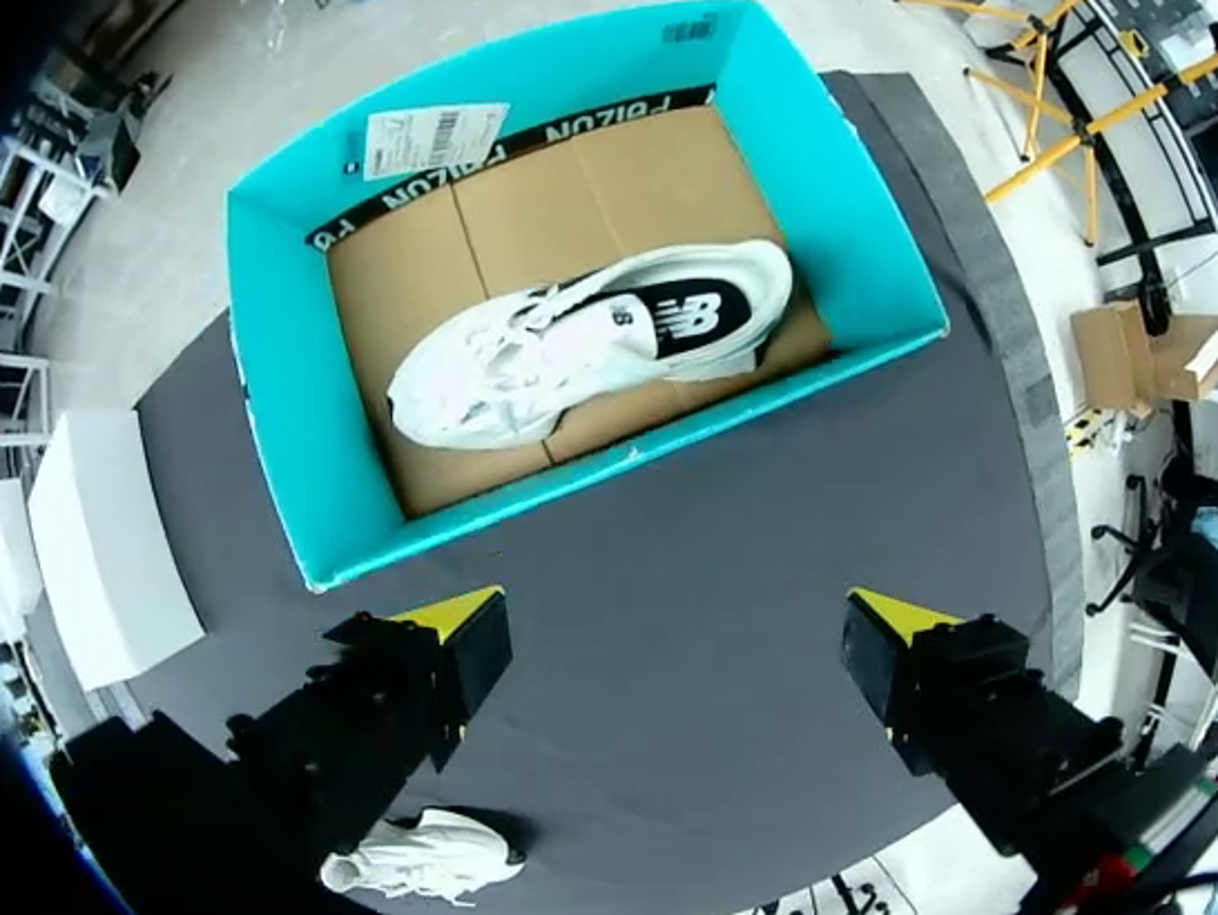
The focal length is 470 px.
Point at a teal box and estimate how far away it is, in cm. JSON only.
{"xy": [721, 54], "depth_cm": 29.3}
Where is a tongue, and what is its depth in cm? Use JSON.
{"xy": [616, 324], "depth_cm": 27.8}
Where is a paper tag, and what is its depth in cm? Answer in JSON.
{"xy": [413, 139], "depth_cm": 25.7}
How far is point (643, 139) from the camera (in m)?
0.365
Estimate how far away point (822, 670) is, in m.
0.394
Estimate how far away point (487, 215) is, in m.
0.348
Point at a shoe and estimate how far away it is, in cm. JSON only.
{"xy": [681, 313], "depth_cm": 32.3}
